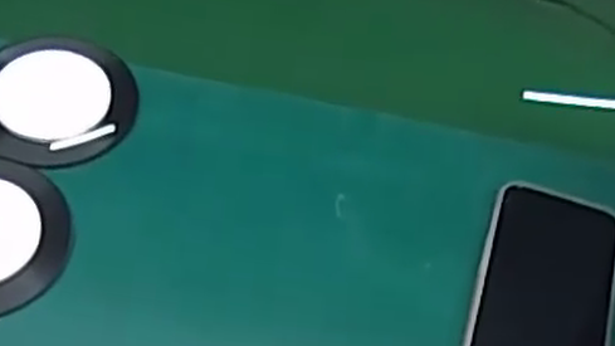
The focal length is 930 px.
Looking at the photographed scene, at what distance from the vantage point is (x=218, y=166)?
1.803 feet

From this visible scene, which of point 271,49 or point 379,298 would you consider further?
point 271,49

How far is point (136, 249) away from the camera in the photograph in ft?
1.665

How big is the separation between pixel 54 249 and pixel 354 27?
1.135ft

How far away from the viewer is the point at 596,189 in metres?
0.571

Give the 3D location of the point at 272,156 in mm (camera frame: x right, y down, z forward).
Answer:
(-21, -10, 557)

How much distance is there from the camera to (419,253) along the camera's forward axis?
20.71 inches

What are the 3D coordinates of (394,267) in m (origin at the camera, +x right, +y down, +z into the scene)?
(0.048, 0.053, 0.519)

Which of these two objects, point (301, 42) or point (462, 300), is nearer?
point (462, 300)

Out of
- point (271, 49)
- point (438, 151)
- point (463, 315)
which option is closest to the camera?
point (463, 315)

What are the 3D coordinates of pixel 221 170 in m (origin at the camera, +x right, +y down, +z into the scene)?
(-0.051, -0.002, 0.549)

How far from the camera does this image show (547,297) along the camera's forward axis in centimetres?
51.8

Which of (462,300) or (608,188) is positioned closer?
(462,300)

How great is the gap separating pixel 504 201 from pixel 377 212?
0.075 metres

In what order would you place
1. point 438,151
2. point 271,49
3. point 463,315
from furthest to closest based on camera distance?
point 271,49, point 438,151, point 463,315

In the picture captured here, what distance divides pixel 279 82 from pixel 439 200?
0.798 feet

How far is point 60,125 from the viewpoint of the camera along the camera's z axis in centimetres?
54.4

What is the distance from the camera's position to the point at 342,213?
0.538 meters

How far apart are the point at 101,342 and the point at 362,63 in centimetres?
36.4

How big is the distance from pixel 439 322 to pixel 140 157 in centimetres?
19.6

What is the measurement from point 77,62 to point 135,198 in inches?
4.00

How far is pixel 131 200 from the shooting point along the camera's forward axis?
0.526 m

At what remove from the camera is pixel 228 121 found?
22.32 inches
